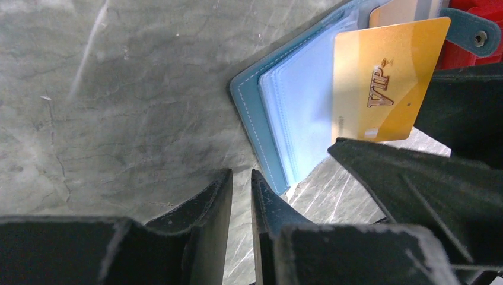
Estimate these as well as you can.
1. I need to line up with the blue strap. How far sideways in mm? Answer in a sentence.
The off-center distance of the blue strap from the gripper centerline is 138 mm to the right.
2. In gripper-forward terms, how far away is the blue strap from the tips in mm? Answer in a sentence.
For the fingertips to be even with the blue strap, the arm must advance 77 mm.
